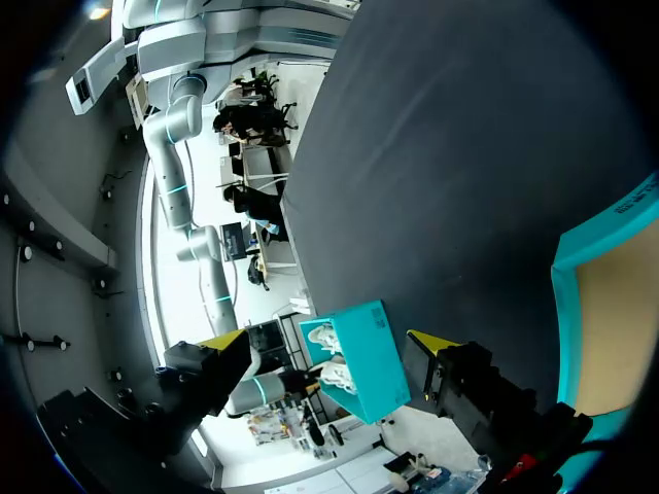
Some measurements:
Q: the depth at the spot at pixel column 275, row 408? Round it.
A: Around 2.2 m.
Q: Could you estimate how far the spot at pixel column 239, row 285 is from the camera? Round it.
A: 3.1 m.
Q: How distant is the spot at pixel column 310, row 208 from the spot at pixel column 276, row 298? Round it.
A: Looks like 2.7 m.
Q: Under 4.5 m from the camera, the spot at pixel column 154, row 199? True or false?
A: True.
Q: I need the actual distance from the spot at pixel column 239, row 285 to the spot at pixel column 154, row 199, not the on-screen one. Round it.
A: roughly 2.3 m
